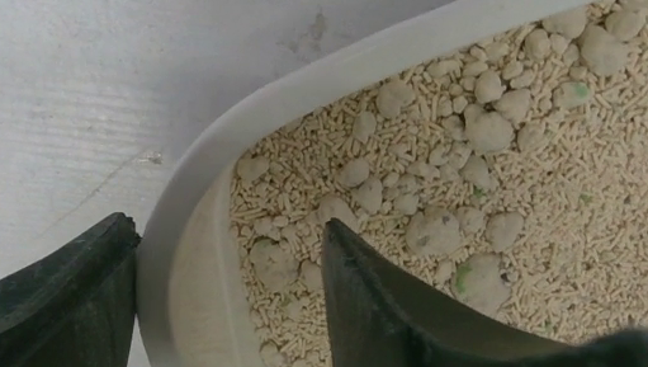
> Estimate how far from the lens pixel x=102, y=180 is.
201 mm
> Estimate how far from the lens pixel x=542, y=254 is.
223 mm
> Estimate how far from the lens pixel x=550, y=302 is.
233 mm
> Estimate how far from the lens pixel x=594, y=106 is.
195 mm
> Estimate how far from the lens pixel x=400, y=121 is.
188 mm
> Estimate how far from the lens pixel x=79, y=243 is.
113 mm
> Pixel x=335, y=311 is how far from the camera?
128 mm
